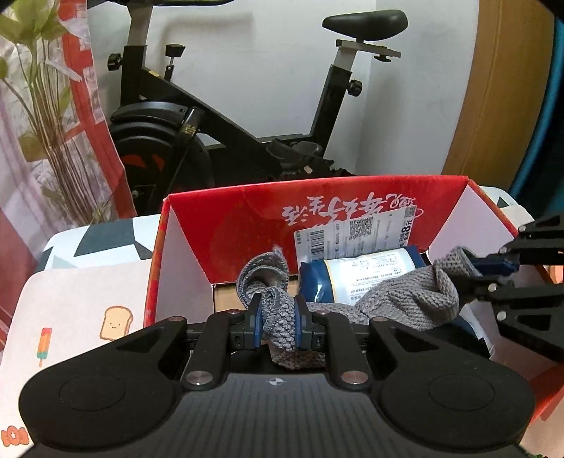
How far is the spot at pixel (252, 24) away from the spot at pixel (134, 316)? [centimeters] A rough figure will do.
About 95 cm.
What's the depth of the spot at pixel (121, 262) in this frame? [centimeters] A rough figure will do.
Depth: 30 cm.
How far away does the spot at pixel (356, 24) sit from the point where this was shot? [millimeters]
496 mm or so.
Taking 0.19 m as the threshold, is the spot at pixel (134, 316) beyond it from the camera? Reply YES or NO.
YES
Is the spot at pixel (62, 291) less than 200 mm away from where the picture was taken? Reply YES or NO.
NO
